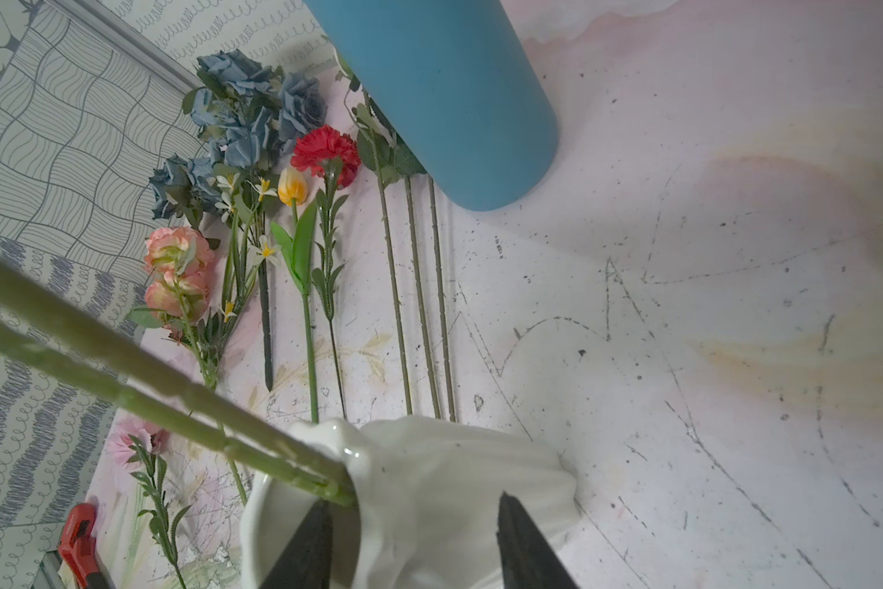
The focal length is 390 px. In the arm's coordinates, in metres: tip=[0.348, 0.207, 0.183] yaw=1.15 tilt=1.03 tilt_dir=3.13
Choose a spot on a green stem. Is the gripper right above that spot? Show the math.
Green stem: pixel (426, 339)
Going straight down, the gripper lands at: (413, 520)
Error right in the picture ≈ -0.093 m (measured in the arm's xy plane; from this camera angle, the point appears right of the landing spot)
Error up in the picture ≈ 0.110 m
Picture right, in the arm's axes = (cos(yaw), sin(yaw)) = (cos(1.15), sin(1.15)) = (0.408, 0.913)
Picture up, in the arm's axes = (-sin(yaw), cos(yaw)) = (-0.913, 0.408)
Move = error right × picture right + error up × picture up = -0.093 × (0.408, 0.913) + 0.110 × (-0.913, 0.408) = (-0.138, -0.040) m
Target = tip + move = (0.348, 0.207) + (-0.138, -0.040) = (0.210, 0.167) m
Length of the move = √((-0.138)² + (-0.040)²) = 0.144 m
Lined up (within 0.02 m)? 0.144 ≥ 0.02, so no
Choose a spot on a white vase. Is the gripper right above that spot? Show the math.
White vase: pixel (430, 471)
Going straight down, the gripper lands at: (413, 520)
Error right in the picture ≈ -0.006 m (measured in the arm's xy plane; from this camera angle, the point appears right of the landing spot)
Error up in the picture ≈ 0.011 m
Picture right, in the arm's axes = (cos(yaw), sin(yaw)) = (cos(1.15), sin(1.15)) = (0.408, 0.913)
Picture up, in the arm's axes = (-sin(yaw), cos(yaw)) = (-0.913, 0.408)
Move = error right × picture right + error up × picture up = -0.006 × (0.408, 0.913) + 0.011 × (-0.913, 0.408) = (-0.012, -0.001) m
Target = tip + move = (0.348, 0.207) + (-0.012, -0.001) = (0.336, 0.206) m
Length of the move = √((-0.012)² + (-0.001)²) = 0.012 m
Lined up (within 0.02 m)? 0.012 < 0.02, so yes
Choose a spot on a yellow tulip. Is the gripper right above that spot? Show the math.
Yellow tulip: pixel (294, 182)
Going straight down, the gripper lands at: (413, 520)
Error right in the picture ≈ -0.252 m
Error up in the picture ≈ 0.310 m
Picture right, in the arm's axes = (cos(yaw), sin(yaw)) = (cos(1.15), sin(1.15)) = (0.408, 0.913)
Picture up, in the arm's axes = (-sin(yaw), cos(yaw)) = (-0.913, 0.408)
Move = error right × picture right + error up × picture up = -0.252 × (0.408, 0.913) + 0.310 × (-0.913, 0.408) = (-0.386, -0.104) m
Target = tip + move = (0.348, 0.207) + (-0.386, -0.104) = (-0.038, 0.103) m
Length of the move = √((-0.386)² + (-0.104)²) = 0.400 m
Lined up (within 0.02 m)? 0.400 ≥ 0.02, so no
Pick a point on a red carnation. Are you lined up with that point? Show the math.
Red carnation: pixel (325, 143)
Going straight down, the gripper lands at: (413, 520)
Error right in the picture ≈ -0.175 m
Error up in the picture ≈ 0.301 m
Picture right, in the arm's axes = (cos(yaw), sin(yaw)) = (cos(1.15), sin(1.15)) = (0.408, 0.913)
Picture up, in the arm's axes = (-sin(yaw), cos(yaw)) = (-0.913, 0.408)
Move = error right × picture right + error up × picture up = -0.175 × (0.408, 0.913) + 0.301 × (-0.913, 0.408) = (-0.346, -0.037) m
Target = tip + move = (0.348, 0.207) + (-0.346, -0.037) = (0.002, 0.170) m
Length of the move = √((-0.346)² + (-0.037)²) = 0.348 m
Lined up (within 0.02 m)? 0.348 ≥ 0.02, so no
